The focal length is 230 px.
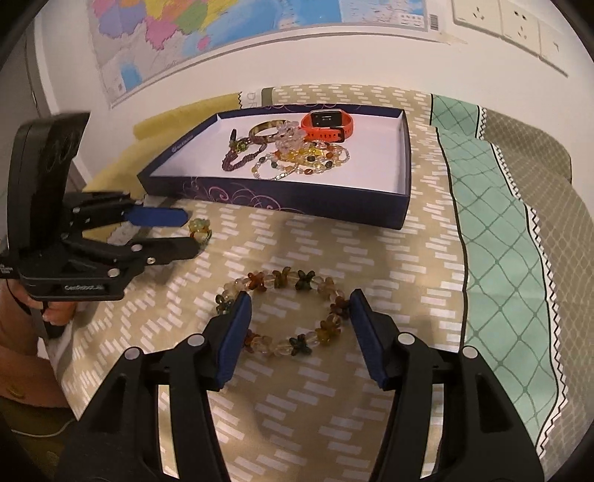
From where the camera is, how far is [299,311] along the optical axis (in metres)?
0.13

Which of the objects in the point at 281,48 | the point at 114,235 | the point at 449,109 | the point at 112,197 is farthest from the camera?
the point at 281,48

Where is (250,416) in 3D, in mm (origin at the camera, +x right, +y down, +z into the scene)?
(-25, 91, 89)

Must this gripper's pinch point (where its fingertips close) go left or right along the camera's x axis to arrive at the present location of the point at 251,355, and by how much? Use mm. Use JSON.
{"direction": "left", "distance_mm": 28}

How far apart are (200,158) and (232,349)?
274mm

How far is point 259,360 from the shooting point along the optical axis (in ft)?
0.36

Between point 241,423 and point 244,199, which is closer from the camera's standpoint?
point 241,423

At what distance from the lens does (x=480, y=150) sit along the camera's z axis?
0.674 feet

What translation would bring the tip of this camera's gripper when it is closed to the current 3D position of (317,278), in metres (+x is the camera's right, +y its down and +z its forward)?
(0.010, -0.013, 0.005)

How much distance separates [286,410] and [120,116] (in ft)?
2.97

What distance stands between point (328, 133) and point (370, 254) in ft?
0.53

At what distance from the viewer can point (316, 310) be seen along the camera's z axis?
0.411 ft

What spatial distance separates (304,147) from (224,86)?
1.033ft

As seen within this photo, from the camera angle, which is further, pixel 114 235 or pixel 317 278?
pixel 114 235

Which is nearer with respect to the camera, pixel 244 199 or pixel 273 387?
pixel 273 387

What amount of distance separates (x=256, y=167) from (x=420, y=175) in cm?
16.8

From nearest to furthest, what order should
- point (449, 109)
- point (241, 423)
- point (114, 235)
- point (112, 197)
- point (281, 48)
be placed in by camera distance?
point (241, 423) < point (112, 197) < point (114, 235) < point (449, 109) < point (281, 48)

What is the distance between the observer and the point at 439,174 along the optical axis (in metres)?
0.19

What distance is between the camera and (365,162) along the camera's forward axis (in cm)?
21.3

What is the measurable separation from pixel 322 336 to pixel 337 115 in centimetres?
26.4

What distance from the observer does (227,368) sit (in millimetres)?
75

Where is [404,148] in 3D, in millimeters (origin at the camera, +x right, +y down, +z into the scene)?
(101, -86, 189)

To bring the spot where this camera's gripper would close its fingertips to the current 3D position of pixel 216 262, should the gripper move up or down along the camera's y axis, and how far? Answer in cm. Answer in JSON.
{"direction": "up", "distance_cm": 1.9}

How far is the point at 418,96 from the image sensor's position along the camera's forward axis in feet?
0.88

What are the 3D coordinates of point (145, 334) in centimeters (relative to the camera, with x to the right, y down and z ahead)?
(-11.0, 6.9, 12.5)

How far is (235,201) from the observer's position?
19.5cm

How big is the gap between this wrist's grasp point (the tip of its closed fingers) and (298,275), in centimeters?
1.6
